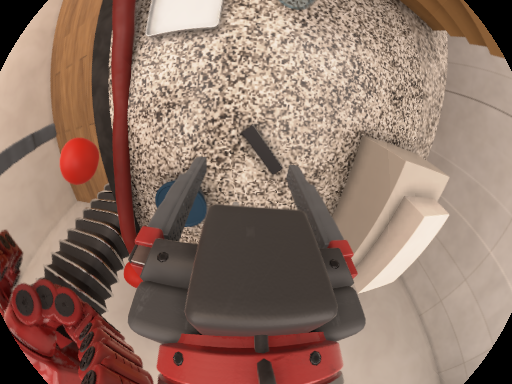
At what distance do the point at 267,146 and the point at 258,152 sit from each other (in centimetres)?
1.9

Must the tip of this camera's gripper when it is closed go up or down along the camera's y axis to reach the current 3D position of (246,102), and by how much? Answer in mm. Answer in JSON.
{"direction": "up", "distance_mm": 125}

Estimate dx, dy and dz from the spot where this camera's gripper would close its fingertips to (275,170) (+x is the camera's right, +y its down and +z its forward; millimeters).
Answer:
(45, -16, 146)

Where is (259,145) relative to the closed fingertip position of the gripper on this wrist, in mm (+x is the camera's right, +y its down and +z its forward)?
(14, -56, 119)

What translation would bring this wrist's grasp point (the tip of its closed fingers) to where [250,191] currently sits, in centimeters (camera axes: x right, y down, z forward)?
(-0.3, 2.3, 18.7)

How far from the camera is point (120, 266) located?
496 mm

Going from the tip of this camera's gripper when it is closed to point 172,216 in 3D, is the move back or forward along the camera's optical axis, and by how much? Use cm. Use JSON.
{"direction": "back", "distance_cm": 8.0}

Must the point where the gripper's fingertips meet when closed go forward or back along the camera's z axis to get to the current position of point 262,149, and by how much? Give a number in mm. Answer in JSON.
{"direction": "forward", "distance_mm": 123}

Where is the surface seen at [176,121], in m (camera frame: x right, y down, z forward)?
(-0.142, -0.126, 0.264)

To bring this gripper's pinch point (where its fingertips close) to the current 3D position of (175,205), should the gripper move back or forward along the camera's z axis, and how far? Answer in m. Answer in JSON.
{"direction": "back", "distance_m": 0.073}

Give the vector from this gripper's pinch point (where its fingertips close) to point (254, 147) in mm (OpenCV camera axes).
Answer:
(6, -53, 121)

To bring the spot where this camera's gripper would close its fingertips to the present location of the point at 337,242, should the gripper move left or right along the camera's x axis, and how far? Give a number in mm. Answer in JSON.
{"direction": "right", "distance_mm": 52}

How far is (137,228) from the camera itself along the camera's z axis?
40.4 centimetres

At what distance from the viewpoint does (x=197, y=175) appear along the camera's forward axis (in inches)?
5.11

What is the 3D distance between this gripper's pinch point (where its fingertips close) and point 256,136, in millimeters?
131

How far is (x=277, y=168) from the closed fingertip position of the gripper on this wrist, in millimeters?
153

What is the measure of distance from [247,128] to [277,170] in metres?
0.10

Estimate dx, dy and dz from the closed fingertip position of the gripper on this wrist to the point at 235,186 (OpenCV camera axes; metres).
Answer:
(-0.033, 0.013, 0.179)

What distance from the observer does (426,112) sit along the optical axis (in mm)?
247

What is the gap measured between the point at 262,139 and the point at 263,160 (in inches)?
1.54
